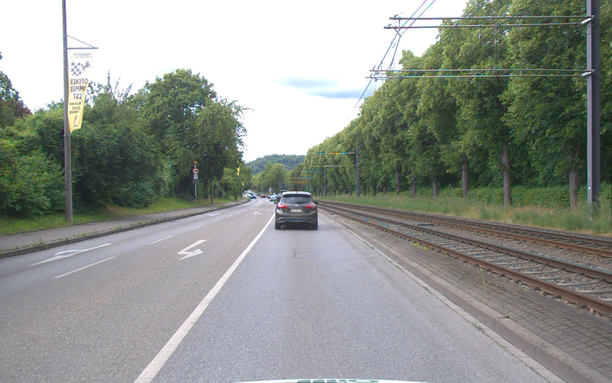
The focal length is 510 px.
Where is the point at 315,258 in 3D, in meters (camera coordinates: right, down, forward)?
(0.11, 1.53, 11.90)

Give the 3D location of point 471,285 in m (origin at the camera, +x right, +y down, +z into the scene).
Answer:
(2.39, 1.37, 7.66)

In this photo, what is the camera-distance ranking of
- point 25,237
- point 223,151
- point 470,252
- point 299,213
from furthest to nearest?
point 223,151 > point 299,213 > point 25,237 > point 470,252

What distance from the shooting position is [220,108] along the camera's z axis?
56.3 meters

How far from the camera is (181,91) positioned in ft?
191

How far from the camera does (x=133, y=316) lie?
6217mm

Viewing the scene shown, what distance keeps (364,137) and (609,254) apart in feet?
217

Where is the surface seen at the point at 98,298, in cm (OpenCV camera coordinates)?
(-305, 150, 737)

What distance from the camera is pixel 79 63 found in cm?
2307

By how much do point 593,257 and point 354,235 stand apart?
815 cm

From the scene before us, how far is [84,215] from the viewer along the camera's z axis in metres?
27.0

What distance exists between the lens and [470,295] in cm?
710

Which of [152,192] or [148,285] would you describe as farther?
[152,192]

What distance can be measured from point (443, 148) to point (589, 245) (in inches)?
1252

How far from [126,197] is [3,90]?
1691 centimetres

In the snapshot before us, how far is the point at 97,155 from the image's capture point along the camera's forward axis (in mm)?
26608

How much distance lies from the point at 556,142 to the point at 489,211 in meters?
4.77

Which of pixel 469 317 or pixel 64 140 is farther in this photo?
pixel 64 140

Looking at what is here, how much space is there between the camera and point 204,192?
245 feet

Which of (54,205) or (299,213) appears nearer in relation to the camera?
(299,213)

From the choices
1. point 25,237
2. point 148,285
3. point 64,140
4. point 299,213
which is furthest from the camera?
point 64,140

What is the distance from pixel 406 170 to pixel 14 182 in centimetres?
4776

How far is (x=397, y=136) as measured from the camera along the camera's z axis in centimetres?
5212
